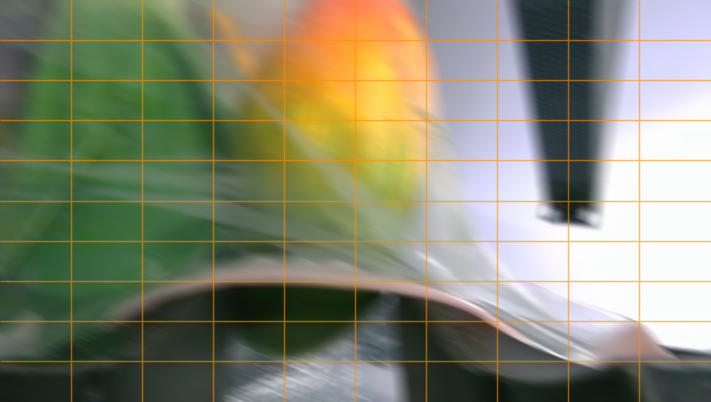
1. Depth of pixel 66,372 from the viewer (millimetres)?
51 millimeters
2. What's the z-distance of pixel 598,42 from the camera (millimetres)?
274 millimeters
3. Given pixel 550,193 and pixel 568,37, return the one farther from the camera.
pixel 550,193
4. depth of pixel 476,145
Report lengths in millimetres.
857 millimeters
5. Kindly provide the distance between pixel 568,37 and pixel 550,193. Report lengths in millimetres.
183 millimeters
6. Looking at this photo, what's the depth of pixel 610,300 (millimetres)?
756 millimeters
